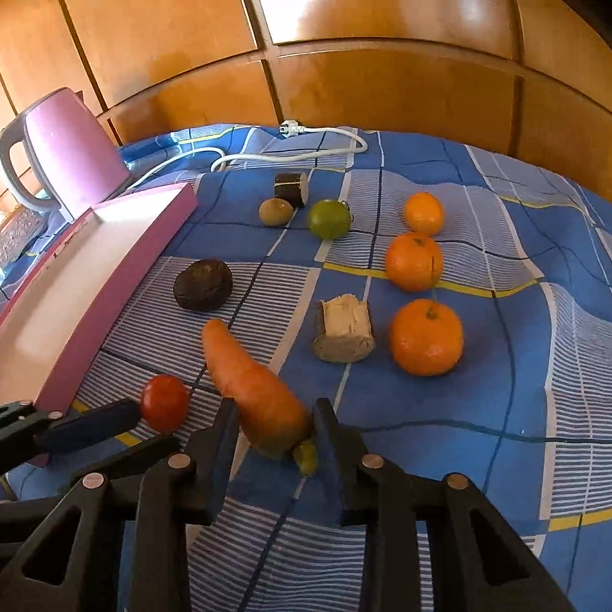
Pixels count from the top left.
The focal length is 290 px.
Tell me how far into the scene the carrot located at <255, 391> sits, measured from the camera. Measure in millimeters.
Approx. 115 millimeters
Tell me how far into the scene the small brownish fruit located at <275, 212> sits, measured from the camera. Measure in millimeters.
Approx. 231 millimeters
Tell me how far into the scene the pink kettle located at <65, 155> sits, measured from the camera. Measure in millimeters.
Approx. 294 millimeters
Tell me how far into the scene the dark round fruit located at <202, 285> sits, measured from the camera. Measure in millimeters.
Approx. 183 millimeters
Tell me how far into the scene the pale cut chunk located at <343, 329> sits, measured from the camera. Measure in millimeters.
Approx. 133 millimeters
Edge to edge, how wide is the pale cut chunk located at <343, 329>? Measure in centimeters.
Approx. 2.6 centimeters
